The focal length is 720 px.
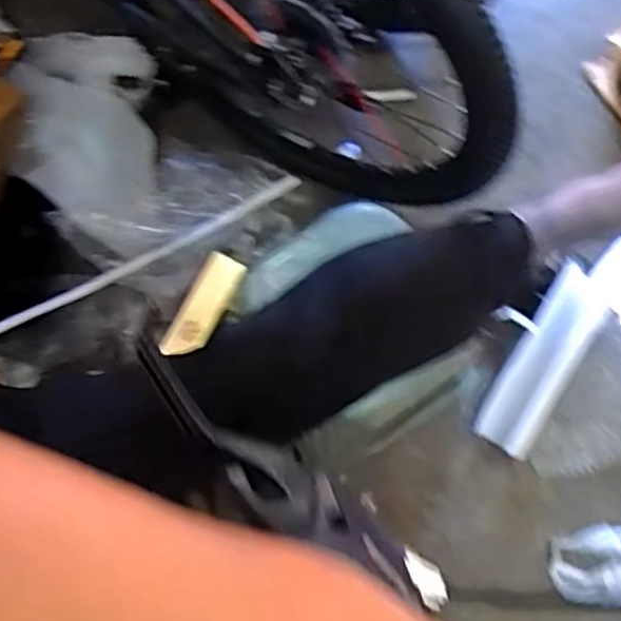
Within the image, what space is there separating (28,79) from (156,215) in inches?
10.59

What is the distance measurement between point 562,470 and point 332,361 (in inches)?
16.52

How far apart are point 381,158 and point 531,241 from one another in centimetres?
29.6

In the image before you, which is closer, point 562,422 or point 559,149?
point 562,422

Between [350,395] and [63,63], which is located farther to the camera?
[63,63]

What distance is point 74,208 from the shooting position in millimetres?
971

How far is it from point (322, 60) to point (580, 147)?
552 mm

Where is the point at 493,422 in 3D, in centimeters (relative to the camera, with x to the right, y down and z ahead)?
(24.7, 15.0, 95.4)

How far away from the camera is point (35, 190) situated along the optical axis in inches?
38.78

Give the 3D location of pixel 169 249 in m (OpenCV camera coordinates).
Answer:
(-0.187, -0.081, 0.959)

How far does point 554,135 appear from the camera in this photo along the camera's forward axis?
1185 millimetres

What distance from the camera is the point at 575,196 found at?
798 mm

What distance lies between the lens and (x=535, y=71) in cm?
119.5

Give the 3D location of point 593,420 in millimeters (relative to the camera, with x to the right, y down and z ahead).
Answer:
(380, 147, 948)

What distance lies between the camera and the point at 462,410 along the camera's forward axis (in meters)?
0.973

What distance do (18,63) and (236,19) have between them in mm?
453

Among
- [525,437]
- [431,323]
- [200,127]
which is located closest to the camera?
[431,323]

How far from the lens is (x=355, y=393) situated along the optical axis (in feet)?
2.497

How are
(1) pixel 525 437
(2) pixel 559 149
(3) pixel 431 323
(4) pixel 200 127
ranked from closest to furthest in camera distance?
(3) pixel 431 323 → (1) pixel 525 437 → (4) pixel 200 127 → (2) pixel 559 149

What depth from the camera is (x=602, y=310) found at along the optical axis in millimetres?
935

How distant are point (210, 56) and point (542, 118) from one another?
61.6 centimetres

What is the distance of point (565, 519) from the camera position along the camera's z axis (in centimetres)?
95.6

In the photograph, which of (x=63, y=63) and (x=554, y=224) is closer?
(x=554, y=224)
